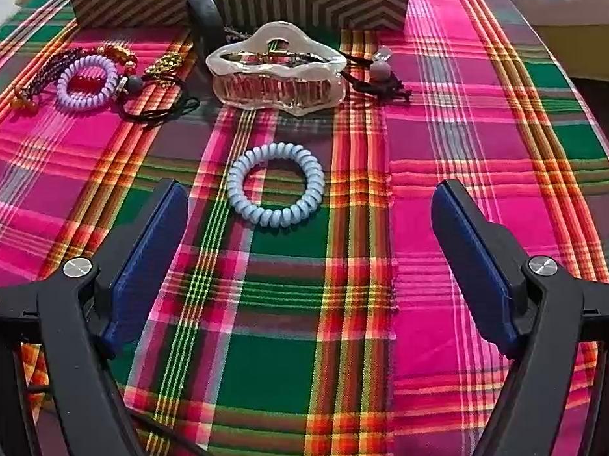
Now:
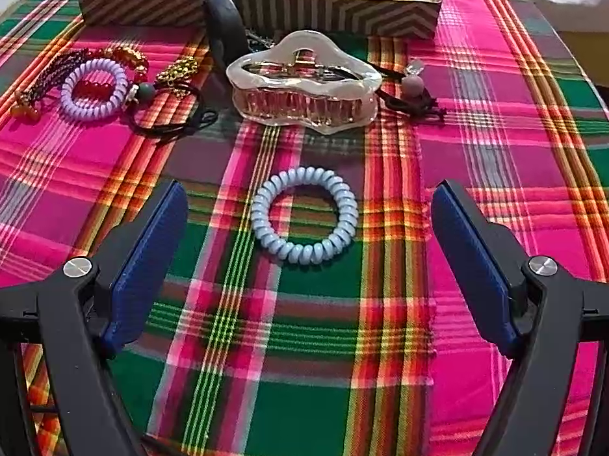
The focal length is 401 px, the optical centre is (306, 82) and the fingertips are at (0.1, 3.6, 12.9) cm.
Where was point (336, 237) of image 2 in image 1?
[304, 202]
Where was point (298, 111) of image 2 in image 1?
[272, 95]
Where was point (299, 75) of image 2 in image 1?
[272, 62]
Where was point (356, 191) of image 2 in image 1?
[324, 163]
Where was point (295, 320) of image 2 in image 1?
[265, 278]
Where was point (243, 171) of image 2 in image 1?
[221, 149]
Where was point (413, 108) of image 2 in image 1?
[380, 91]
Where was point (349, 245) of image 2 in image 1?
[316, 210]
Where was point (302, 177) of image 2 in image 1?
[274, 152]
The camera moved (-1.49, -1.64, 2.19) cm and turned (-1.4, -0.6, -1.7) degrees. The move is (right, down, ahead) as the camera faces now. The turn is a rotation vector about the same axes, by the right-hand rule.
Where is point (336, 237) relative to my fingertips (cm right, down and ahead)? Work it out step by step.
In image 1: (304, 202)
Lens distortion: too large to triangulate
Depth ≈ 17.7 cm
Right of the camera ≈ 1.4 cm
Down from the camera ≈ 7.2 cm
From the fingertips = (right, down, depth) − fingertips = (1.4, 7.2, 17.7) − (0.1, 3.6, 12.9) = (1.3, 3.6, 4.8) cm
Is that point where the fingertips would close? no
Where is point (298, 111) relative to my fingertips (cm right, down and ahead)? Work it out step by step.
In image 1: (272, 95)
Lens distortion: small
Corrected for the turn = (272, 95) rotated by (1.4, 0.6, 1.7) degrees = (276, 84)
Shift in y = 84 − 111 = -27 px
Pixels from centre = 84 − 82 = 2 px
Depth = (focal length × move down − pixels from centre × move ahead) ÷ shift = (401 × (-1.64) − 2 × 2.19) ÷ (-27) = (-657.64 − 4.38) ÷ (-27) = -662.02 ÷ (-27) = 24.5 cm
Right of the camera = (x − centre x) × depth ÷ focal length = (298 − 306) × 24.5 ÷ 401 = -0.5 cm
Down from the camera = (y − centre y) × depth ÷ focal length = (111 − 82) × 24.5 ÷ 401 = 1.8 cm
From the fingertips = (right, down, depth) − fingertips = (-0.5, 1.8, 24.5) − (0.1, 3.6, 12.9) = (-0.6, -1.8, 11.6) cm
Is that point where the fingertips would close? no
